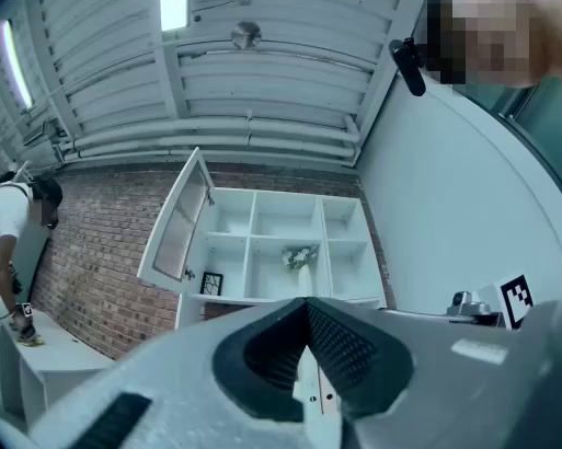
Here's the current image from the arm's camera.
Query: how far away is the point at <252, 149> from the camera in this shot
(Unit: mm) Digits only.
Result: 1459
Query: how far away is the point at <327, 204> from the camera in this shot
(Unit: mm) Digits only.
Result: 1069
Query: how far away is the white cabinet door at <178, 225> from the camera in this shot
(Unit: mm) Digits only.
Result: 657
